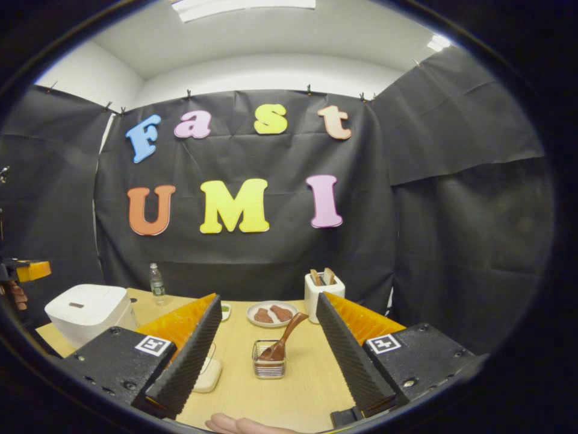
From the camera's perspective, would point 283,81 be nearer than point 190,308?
No

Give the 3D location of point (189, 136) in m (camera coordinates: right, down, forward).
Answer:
(-0.590, -0.569, 0.975)

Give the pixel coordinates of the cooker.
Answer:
(87, 311)

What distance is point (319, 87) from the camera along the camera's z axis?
128.0 centimetres

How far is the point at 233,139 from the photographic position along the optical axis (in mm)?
1043

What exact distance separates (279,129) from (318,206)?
1.958ft

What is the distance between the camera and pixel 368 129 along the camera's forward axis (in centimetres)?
118.3

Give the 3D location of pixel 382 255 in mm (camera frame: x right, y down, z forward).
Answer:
(558, 250, 1032)

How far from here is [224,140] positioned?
1026mm

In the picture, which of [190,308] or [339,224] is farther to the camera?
[339,224]

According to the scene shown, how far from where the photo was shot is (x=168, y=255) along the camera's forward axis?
2.874 ft

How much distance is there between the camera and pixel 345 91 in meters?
1.323

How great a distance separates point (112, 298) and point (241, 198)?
2.716ft

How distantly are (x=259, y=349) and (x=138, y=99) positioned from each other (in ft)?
8.180

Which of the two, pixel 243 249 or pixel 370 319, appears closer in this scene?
pixel 370 319

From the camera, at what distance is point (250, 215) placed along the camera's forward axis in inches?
39.55

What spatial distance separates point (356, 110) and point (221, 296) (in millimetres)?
1713

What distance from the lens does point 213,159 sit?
39.08 inches

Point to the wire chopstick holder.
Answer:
[268, 364]
